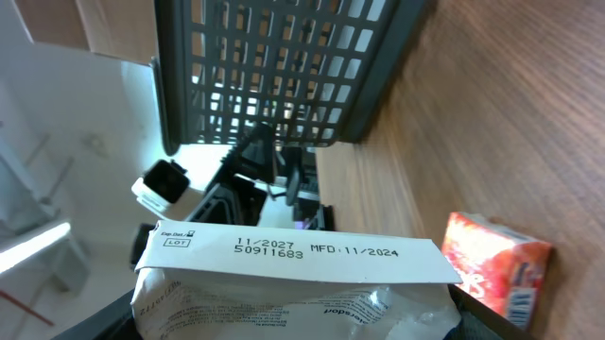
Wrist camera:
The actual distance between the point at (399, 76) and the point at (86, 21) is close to 786 mm.
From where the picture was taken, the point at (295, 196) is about 2582 mm away.
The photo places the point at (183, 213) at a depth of 317 mm.
